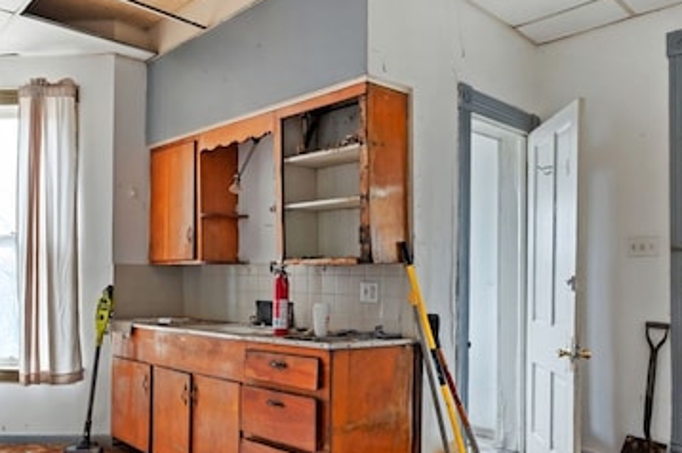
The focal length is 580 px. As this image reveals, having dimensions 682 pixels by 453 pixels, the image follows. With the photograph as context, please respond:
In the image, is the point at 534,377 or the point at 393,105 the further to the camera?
the point at 534,377

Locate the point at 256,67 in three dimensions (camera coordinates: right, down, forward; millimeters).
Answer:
(-511, -918, 3505)

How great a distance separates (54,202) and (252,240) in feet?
4.66

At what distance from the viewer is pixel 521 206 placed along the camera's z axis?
400 cm

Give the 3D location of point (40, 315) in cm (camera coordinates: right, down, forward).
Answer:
(-207, 60, 375)

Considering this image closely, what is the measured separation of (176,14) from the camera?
394 cm

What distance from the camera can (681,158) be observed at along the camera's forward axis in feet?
12.1

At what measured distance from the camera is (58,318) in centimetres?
381

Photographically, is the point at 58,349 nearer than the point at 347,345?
No

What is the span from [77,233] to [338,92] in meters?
2.16

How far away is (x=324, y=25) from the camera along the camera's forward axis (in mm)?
3137

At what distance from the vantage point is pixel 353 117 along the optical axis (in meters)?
3.30

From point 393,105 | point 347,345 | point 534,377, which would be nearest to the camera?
point 347,345

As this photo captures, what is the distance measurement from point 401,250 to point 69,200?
7.93 feet

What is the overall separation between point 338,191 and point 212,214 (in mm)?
933

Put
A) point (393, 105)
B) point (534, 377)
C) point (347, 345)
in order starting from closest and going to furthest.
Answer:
1. point (347, 345)
2. point (393, 105)
3. point (534, 377)

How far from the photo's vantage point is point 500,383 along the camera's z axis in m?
4.04

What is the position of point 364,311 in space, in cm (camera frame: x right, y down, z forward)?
(12, 47, 318)

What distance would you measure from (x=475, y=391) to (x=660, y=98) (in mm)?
2204

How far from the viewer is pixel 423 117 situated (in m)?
3.22

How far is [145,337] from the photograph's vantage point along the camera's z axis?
352 centimetres

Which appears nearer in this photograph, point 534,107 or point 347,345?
point 347,345

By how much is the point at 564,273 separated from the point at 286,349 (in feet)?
5.28
